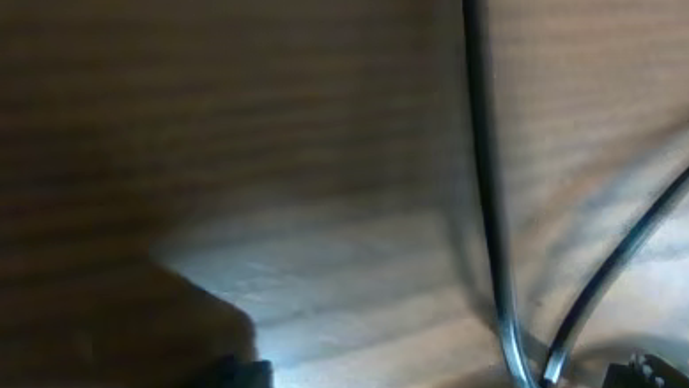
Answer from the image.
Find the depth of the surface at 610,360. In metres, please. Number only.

0.149

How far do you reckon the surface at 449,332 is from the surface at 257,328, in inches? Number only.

1.6

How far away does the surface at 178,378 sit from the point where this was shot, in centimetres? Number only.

9.6

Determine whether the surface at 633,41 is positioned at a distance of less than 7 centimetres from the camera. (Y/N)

N.

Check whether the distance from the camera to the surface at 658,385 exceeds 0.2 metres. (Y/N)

N.

